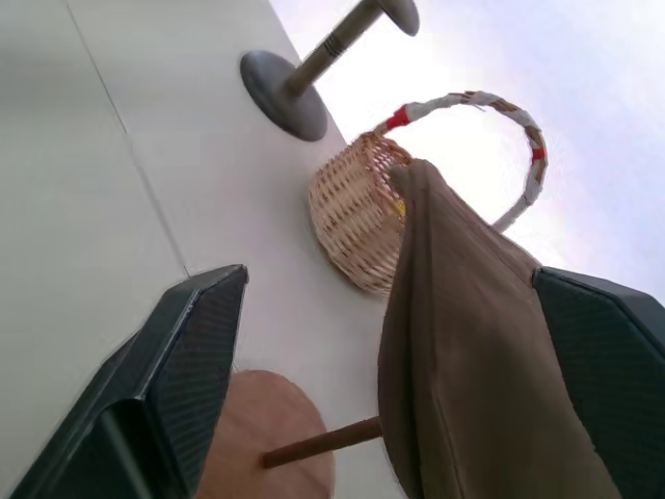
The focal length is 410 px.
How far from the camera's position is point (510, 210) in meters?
0.469

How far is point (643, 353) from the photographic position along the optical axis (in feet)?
0.216

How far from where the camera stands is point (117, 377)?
60 mm

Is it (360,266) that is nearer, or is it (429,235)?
(429,235)

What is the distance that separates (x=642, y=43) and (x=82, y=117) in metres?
0.607

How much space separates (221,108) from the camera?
475mm

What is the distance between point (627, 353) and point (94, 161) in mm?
360

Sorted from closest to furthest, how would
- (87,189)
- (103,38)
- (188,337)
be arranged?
(188,337), (87,189), (103,38)

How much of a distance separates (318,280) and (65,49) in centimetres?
31.9

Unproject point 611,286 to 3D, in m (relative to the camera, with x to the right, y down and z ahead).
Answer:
(0.056, 0.008, 0.081)

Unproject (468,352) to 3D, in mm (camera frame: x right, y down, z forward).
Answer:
(39, 30, 114)

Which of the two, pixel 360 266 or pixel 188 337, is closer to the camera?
pixel 188 337

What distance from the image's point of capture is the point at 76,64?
0.355m

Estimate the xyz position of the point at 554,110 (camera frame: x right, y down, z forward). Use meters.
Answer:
(0.307, -0.185, 0.556)

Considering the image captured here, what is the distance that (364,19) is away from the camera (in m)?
0.501

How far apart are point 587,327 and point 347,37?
525 mm

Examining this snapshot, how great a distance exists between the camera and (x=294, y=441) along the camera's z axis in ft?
1.078

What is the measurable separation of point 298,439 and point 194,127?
1.048 feet

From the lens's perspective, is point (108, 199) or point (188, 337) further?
point (108, 199)

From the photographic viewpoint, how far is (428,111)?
44.3cm

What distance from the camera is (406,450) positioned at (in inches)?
4.01

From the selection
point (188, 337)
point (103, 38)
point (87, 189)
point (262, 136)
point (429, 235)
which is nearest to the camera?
point (188, 337)

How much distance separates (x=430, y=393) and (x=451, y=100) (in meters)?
0.395
